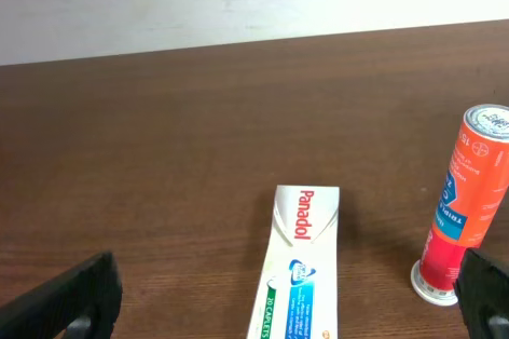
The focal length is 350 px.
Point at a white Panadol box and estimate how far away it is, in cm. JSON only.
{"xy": [294, 308], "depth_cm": 20.4}
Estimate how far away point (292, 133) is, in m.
0.38
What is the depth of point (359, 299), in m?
0.23
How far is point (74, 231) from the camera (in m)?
0.30
